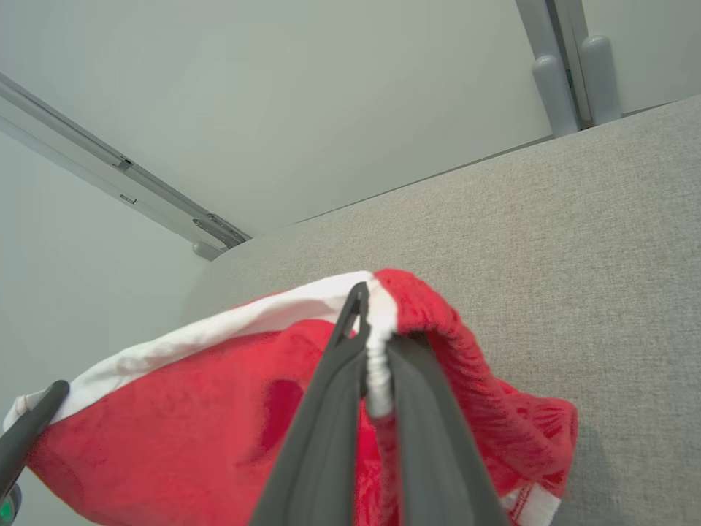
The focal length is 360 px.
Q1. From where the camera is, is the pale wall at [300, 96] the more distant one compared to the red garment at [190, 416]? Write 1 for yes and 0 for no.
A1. 1

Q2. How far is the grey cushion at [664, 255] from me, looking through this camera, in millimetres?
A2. It's 204 millimetres away.

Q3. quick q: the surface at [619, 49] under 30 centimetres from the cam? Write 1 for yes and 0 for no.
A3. 0

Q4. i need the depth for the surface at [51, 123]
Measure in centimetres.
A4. Depth: 88 centimetres.

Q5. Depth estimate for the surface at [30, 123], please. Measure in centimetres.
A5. It's 84 centimetres away.

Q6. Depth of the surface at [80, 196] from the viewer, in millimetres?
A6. About 848 millimetres.

